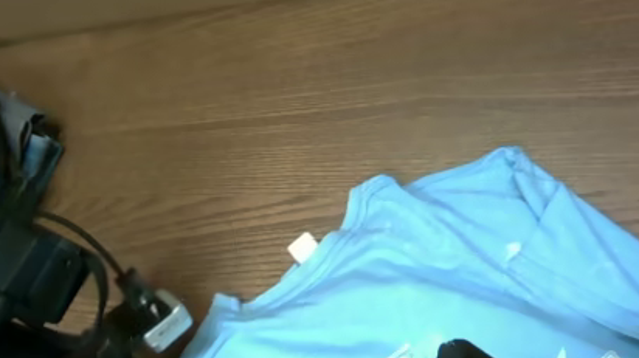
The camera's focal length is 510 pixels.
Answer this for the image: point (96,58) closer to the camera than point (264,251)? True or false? False.
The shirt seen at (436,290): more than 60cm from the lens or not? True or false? False.
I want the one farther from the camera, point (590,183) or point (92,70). Point (92,70).
